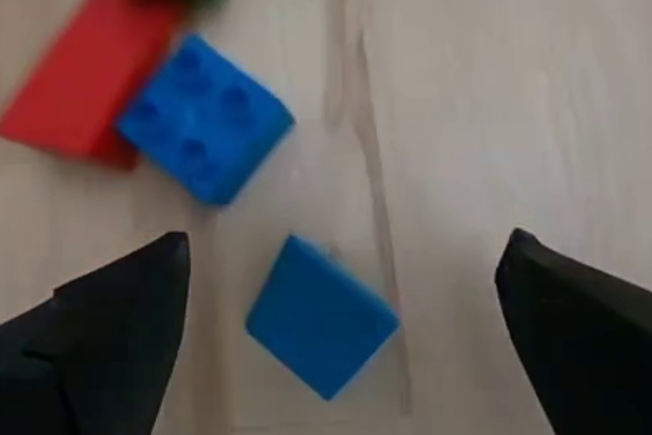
### Does the red bar appear somewhere other than right of the photo's centre?
a) yes
b) no
a) yes

### If the small blue block at (322, 316) had been mistakenly moved to exactly where the red bar is, which way would it need to go back in the image, right or left?
a) right
b) left
a) right

### If the image is read out row by row starting from the top, is the small blue block at (322, 316) reached after the red bar?
a) no
b) yes
b) yes

### If this photo were flipped upside down, would the red bar appear above the small blue block at (322, 316)?
a) no
b) yes
a) no

### In standard image coordinates, is the x value of the studded blue block at (201, 118) less than half the image width?
a) yes
b) no
a) yes

### Cutting the print down the middle and keeping only the right piece, would you still have most of the studded blue block at (201, 118)?
a) no
b) yes
a) no

